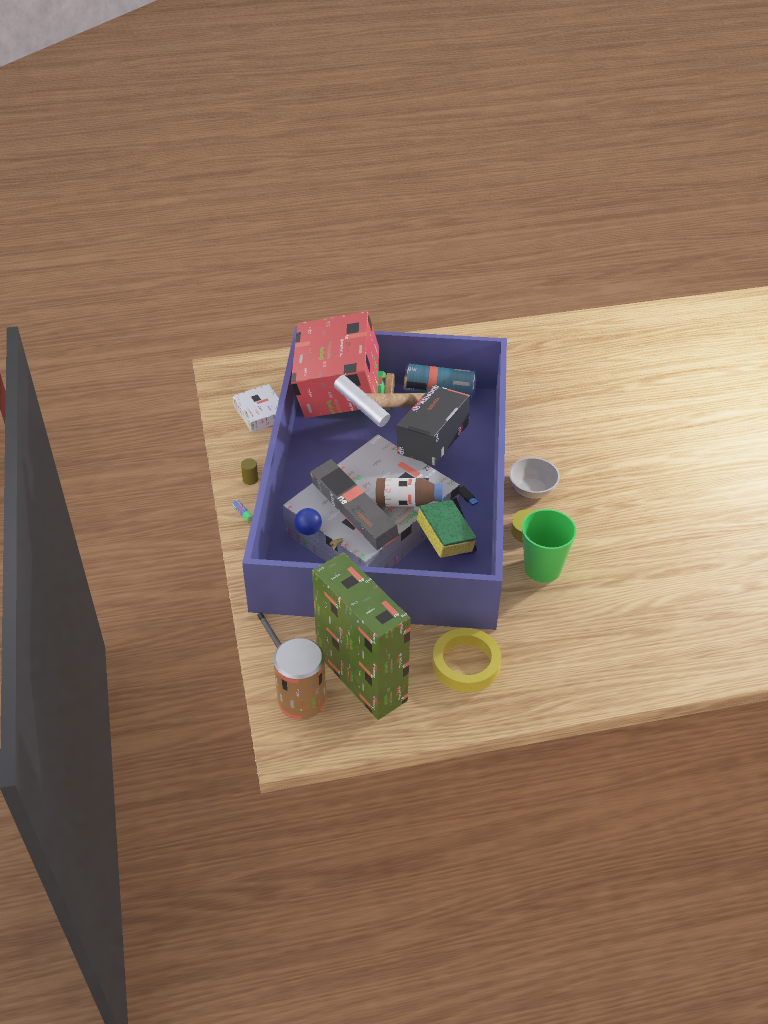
- Let me know the depth of the ball near column 308, row 521.
- Maybe 187 centimeters.
- In this picture, how far from the camera is the can near column 300, row 678?
- Depth: 166 centimeters.
- In the actual world, the sponge near column 446, row 528 is how far from the cup near column 546, row 535?
- Around 18 centimeters, point to point.
- Which one's nearer, the cup near column 546, row 535 or the spot at pixel column 300, row 69?
- Should be the cup near column 546, row 535.
- camera to the sponge near column 446, row 528 distance pls
- Depth: 188 centimeters.
- how far is it the can near column 300, row 678 to the ball near column 308, row 521
- About 31 centimeters.
- How far away does the spot at pixel column 552, row 887 sit from the point where this was shot?
- Around 248 centimeters.
